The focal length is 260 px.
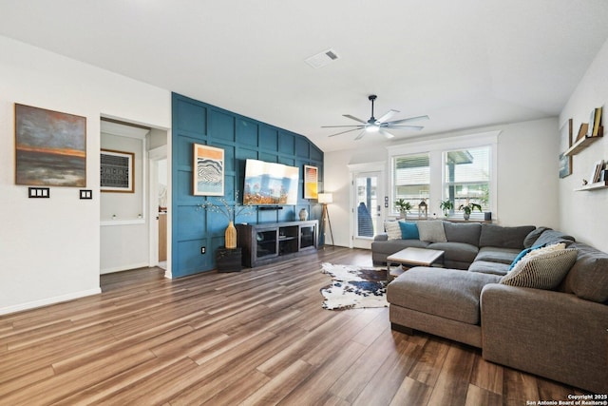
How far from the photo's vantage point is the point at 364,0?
219 cm

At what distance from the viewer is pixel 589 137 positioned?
8.14ft

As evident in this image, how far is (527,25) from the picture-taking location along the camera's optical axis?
2.29 meters

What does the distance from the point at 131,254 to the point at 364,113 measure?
5.00 m

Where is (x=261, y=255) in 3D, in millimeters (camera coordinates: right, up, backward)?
(-825, -1020, -5121)

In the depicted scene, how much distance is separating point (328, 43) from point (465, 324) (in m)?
2.93

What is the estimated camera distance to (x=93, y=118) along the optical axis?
3414 millimetres

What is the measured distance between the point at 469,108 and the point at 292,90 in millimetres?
3083

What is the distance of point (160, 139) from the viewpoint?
15.8 ft

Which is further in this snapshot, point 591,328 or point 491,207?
point 491,207

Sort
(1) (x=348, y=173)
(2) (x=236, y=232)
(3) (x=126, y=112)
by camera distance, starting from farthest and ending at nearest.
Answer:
1. (1) (x=348, y=173)
2. (2) (x=236, y=232)
3. (3) (x=126, y=112)

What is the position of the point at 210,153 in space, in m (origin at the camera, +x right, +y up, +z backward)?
(-1.65, 0.87, -4.62)

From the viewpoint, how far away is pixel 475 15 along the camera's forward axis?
2.29 metres

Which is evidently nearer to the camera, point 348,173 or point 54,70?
point 54,70

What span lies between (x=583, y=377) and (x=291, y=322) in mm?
2129

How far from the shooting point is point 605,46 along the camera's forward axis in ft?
7.59

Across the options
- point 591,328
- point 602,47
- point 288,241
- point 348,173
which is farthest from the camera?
point 348,173

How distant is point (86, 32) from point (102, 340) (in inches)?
119

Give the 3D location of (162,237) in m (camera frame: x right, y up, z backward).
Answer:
(-2.89, -0.70, -5.37)

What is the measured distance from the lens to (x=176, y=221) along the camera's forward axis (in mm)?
4246

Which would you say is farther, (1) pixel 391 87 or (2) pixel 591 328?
(1) pixel 391 87

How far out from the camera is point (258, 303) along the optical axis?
3.13m

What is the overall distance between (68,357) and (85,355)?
4.5 inches
